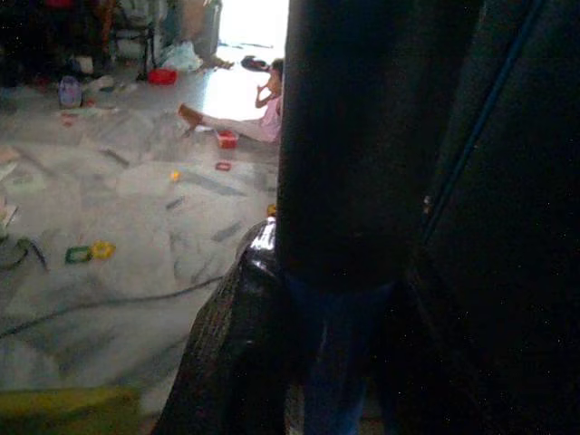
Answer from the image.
Question: Could you tell me how far apart the point at (528, 103) and the point at (78, 359) really are?
Options: 23.8 in | 76.7 in | 42.7 in
Answer: 42.7 in

Question: Estimate depth: the point at (59, 350).
Options: 36.4 in | 52.3 in | 25.3 in
Answer: 36.4 in

Question: Please give distance of the point at (338, 409) from the point at (74, 356).
Options: 134.1 in | 74.4 in | 241.9 in | 41.2 in
Answer: 41.2 in

Question: closer to camera: the point at (317, 337) or the point at (528, 103)?
Options: the point at (317, 337) | the point at (528, 103)
Answer: the point at (317, 337)

Question: Which is nearer to us in this shot, the point at (78, 359) or the point at (309, 285)?
Options: the point at (78, 359) | the point at (309, 285)
Answer: the point at (309, 285)

Question: Checking: how far is the point at (338, 409) from my camera right now?
Options: 6.5 in | 3.1 in
Answer: 3.1 in

Question: Can you measure the point at (317, 337) to the point at (309, 285)?
Answer: 0.5 in

Question: Judge whether the point at (74, 356) lies more than 15 in away from the camera.
Options: Yes | No
Answer: Yes

